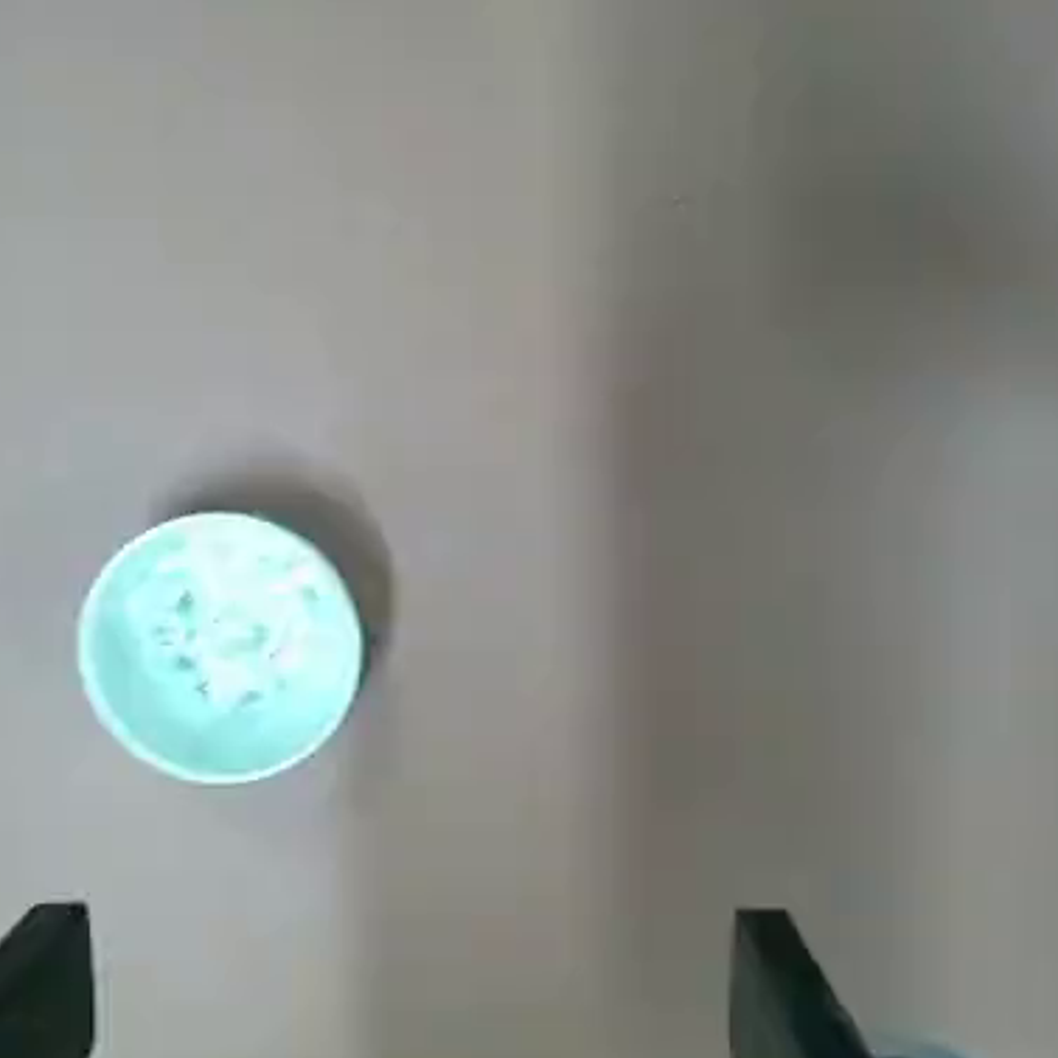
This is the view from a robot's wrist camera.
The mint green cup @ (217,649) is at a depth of 57.2 cm.
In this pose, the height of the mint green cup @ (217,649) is 3.8 cm.
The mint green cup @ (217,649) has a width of 13.8 cm.
